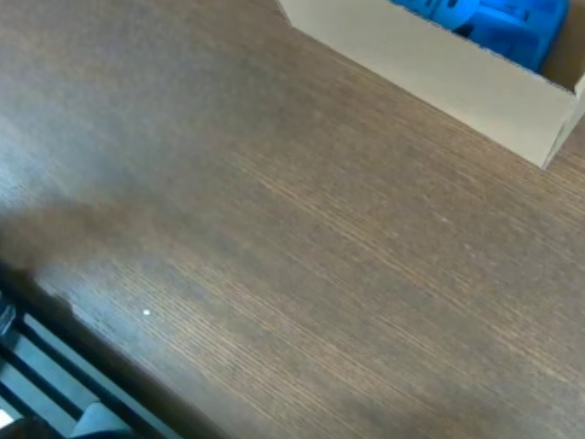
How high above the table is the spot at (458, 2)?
1.1 inches
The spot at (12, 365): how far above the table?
0.6 inches
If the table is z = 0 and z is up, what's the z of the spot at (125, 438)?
0.9 inches
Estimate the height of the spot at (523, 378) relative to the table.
0.0 inches
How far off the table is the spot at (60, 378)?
0.7 inches
